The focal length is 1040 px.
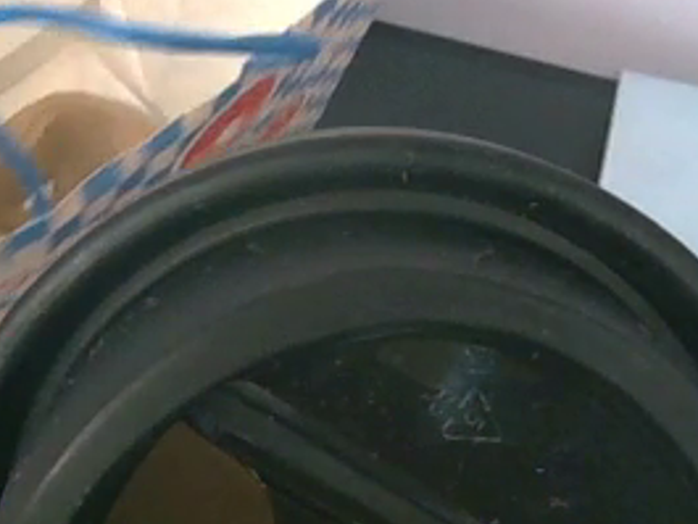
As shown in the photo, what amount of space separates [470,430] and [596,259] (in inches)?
0.87

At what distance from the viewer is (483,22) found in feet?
2.397

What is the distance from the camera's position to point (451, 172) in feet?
0.316

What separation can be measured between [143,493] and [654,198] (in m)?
0.571

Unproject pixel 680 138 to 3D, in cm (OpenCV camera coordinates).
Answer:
(21.2, -7.9, 65.4)

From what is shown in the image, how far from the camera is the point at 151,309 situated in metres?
0.091

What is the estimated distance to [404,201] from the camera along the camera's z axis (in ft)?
0.313

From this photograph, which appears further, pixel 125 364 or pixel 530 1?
pixel 530 1

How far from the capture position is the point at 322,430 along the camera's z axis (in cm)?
8.9

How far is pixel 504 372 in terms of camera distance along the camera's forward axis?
0.089 metres

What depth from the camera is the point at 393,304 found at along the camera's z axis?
82mm

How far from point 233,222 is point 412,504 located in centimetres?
3.0

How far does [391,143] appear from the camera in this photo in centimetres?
9.6

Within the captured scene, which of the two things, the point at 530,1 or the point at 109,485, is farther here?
the point at 530,1

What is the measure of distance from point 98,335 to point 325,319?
0.081 feet

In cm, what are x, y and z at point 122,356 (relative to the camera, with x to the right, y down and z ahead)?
(-1.9, 0.8, 8.6)

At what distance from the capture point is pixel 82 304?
0.098 m

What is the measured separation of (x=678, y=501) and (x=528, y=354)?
0.063 ft

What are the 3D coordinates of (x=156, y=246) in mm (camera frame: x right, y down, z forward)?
(-18, -2, 98)
